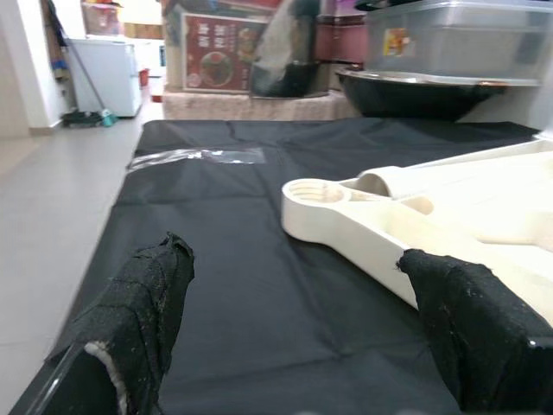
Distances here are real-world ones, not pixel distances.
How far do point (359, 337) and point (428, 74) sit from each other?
667mm

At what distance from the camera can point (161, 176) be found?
15.52 inches

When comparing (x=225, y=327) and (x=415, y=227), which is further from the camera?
(x=415, y=227)

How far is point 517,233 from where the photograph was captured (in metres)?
0.30

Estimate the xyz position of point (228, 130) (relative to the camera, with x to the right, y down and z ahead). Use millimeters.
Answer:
(-87, -125, 593)

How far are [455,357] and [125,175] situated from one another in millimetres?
395

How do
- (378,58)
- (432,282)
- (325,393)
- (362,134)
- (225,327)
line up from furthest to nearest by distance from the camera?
(378,58) → (362,134) → (225,327) → (325,393) → (432,282)

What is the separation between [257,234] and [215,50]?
0.79m

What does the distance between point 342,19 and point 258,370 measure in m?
1.06

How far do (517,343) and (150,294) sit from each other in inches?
2.75

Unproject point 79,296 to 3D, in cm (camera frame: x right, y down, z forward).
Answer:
(-12.6, 5.8, 22.0)

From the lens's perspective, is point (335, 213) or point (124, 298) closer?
point (124, 298)

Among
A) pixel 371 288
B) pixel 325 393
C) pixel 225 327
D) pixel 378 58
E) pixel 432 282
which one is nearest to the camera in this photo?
pixel 432 282

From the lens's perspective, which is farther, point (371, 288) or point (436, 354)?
point (371, 288)

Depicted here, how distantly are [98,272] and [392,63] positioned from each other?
2.546 feet

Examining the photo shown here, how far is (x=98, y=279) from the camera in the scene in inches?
9.17

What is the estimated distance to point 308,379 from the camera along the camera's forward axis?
0.17 m

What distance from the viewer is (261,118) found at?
1.00 m

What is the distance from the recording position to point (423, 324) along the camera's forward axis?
0.09 meters

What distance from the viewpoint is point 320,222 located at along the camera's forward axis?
27.7 cm

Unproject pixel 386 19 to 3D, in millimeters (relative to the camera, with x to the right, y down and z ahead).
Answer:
(241, -420, 794)

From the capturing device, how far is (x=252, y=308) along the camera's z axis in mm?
216

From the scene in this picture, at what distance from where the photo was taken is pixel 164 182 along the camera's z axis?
0.38 metres
